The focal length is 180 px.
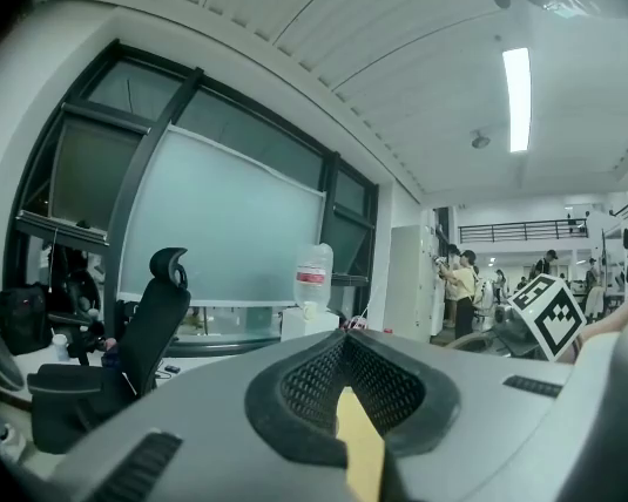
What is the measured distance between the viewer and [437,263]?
2.25 meters

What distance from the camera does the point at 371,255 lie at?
7.770 feet

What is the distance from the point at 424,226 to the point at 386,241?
1.733 ft

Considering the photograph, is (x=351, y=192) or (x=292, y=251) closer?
(x=292, y=251)

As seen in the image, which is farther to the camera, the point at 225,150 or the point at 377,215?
the point at 377,215

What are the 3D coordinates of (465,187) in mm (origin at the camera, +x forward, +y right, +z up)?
(2328, 2612, 1131)

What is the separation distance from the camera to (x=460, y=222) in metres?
6.42

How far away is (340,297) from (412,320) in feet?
3.55

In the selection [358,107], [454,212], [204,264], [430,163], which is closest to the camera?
[204,264]

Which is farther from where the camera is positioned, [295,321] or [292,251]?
[292,251]

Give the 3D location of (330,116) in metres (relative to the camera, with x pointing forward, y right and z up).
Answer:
(1.505, 0.127, 1.338)

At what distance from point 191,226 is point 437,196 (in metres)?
3.67

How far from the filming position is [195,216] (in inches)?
46.67

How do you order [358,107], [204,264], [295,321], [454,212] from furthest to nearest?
[454,212] > [358,107] > [204,264] > [295,321]

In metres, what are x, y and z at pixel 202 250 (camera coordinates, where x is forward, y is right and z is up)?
(1.225, -0.819, 0.001)

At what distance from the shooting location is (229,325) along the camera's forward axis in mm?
1436

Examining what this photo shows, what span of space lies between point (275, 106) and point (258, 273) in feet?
5.07

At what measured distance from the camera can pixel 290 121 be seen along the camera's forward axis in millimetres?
1566

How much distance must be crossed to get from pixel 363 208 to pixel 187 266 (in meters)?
2.28

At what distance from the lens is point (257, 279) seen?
1499 millimetres

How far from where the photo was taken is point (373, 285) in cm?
227.5

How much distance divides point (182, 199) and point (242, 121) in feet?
3.02

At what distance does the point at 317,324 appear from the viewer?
1.06 metres
